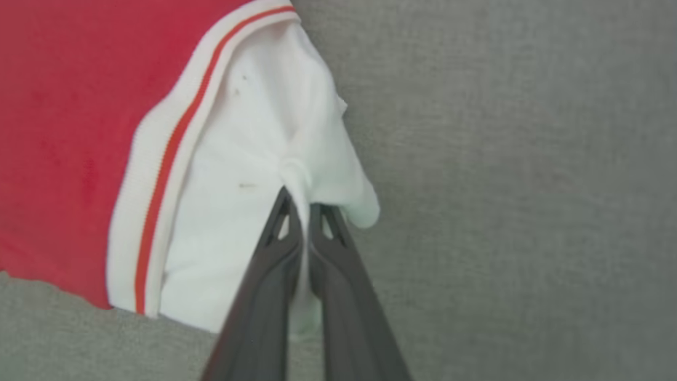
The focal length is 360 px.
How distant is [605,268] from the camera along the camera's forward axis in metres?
0.18

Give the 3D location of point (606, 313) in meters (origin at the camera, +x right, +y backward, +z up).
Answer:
(0.123, -0.175, -0.057)

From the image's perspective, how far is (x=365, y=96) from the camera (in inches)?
7.19

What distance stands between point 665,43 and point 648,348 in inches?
5.70

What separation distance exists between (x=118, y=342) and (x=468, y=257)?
17.6 centimetres

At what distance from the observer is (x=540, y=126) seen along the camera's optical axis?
0.18 m

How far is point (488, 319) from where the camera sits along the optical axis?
0.17 metres

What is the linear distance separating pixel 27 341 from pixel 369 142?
8.08 inches

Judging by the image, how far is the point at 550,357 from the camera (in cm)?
17.2

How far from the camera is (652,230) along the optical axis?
179 mm

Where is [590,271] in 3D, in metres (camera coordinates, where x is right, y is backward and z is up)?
(0.118, -0.178, -0.038)

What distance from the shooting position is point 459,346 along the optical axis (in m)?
0.17

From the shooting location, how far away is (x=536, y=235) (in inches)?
7.04

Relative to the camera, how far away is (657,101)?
0.594 feet

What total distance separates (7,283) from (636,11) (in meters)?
0.36

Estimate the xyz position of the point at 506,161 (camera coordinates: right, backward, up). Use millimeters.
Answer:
(82, -182, 14)

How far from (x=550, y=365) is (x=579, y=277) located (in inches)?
1.68

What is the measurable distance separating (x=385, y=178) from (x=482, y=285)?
2.63 inches
